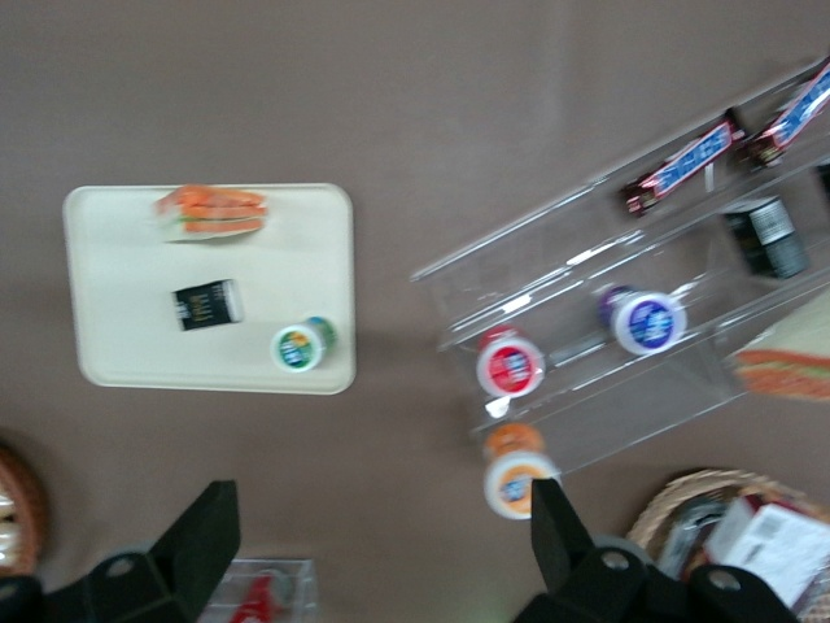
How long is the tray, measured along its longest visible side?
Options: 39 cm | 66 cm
39 cm
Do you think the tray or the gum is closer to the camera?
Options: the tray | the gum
the gum
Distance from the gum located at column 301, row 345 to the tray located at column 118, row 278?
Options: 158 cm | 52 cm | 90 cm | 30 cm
30 cm
